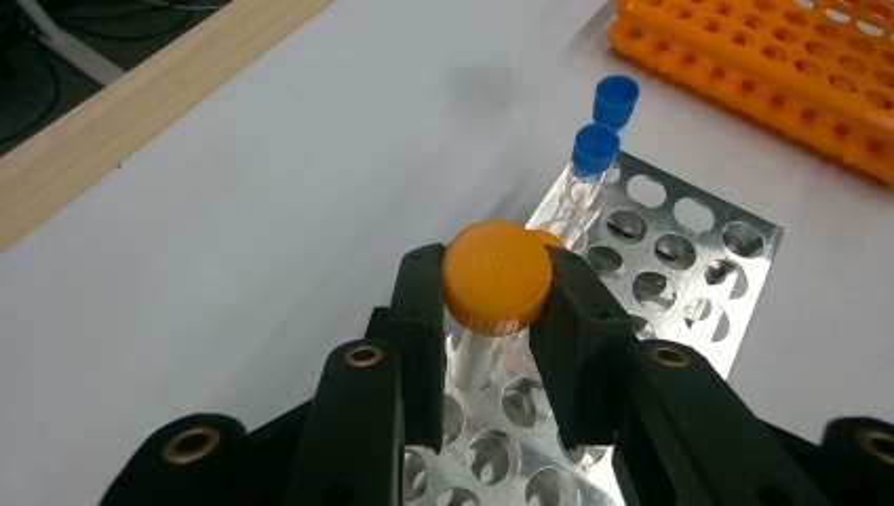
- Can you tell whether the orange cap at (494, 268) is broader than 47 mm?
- no
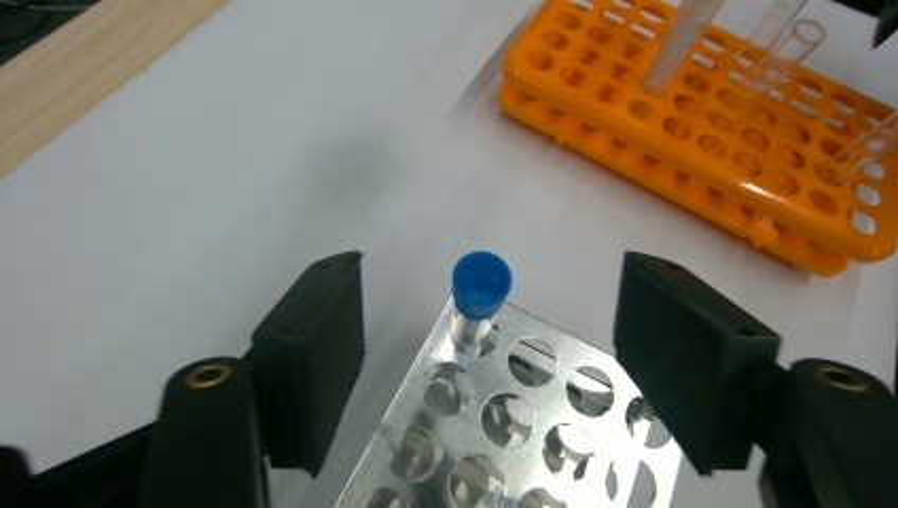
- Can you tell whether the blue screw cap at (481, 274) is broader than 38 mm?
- no
